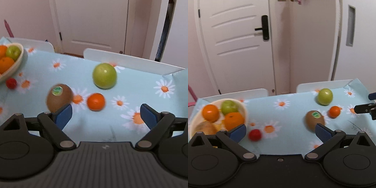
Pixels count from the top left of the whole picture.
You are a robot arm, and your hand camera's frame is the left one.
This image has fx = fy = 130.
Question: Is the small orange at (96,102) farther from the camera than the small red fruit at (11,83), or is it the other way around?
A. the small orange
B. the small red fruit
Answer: B

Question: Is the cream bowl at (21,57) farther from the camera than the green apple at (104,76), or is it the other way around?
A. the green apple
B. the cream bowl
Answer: B

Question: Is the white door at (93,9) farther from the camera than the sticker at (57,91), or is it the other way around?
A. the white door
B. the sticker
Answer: A

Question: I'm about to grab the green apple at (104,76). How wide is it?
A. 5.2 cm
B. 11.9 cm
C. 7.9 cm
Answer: A

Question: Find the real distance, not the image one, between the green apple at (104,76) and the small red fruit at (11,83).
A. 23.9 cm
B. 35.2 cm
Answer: A

